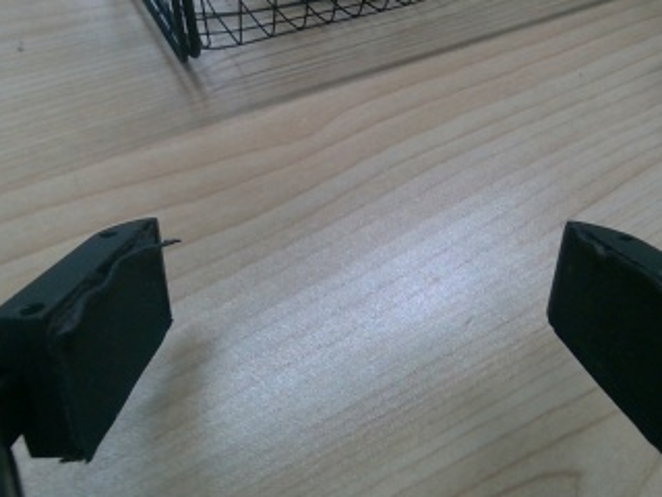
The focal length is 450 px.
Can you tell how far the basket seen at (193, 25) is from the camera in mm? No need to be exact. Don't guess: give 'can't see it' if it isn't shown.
153
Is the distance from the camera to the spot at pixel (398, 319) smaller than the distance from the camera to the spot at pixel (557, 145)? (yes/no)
Yes.
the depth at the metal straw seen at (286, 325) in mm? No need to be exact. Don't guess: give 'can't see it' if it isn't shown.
can't see it
